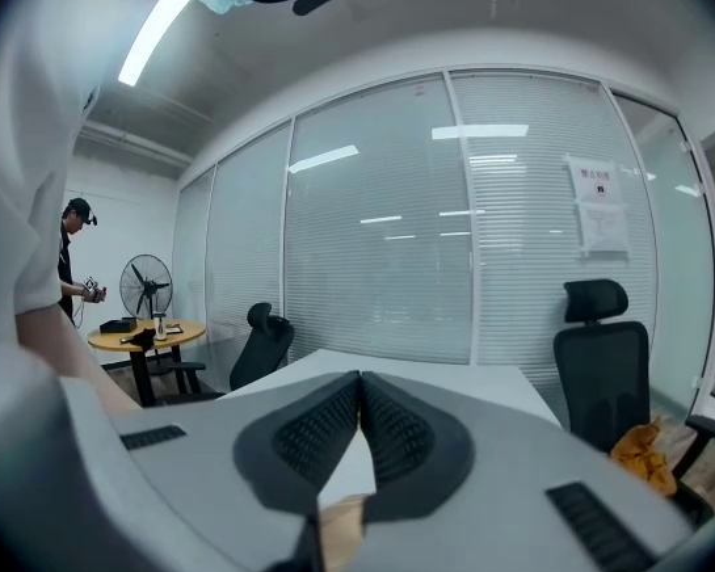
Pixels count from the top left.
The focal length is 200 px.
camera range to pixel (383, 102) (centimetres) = 91.3
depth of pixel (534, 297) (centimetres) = 68.8
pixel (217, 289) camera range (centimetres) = 154.1
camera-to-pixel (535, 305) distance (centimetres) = 68.6
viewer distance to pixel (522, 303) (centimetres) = 71.1
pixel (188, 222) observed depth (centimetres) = 183.1
